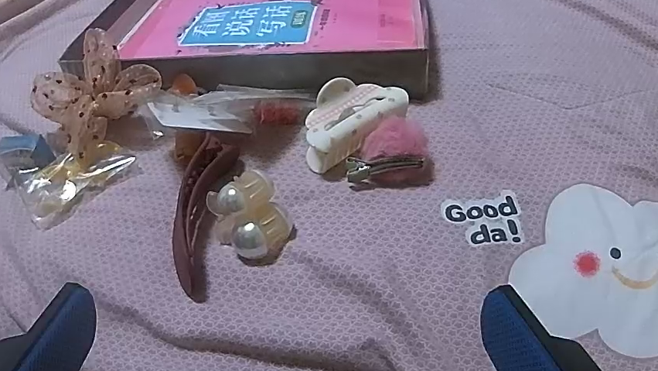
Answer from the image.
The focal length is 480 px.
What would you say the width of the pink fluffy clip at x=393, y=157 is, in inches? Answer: 1.6 inches.
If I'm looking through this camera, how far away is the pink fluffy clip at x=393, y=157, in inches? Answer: 10.7 inches.
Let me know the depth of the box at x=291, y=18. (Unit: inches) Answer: 17.4 inches.
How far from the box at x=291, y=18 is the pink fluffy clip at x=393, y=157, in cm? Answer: 22.3 centimetres.
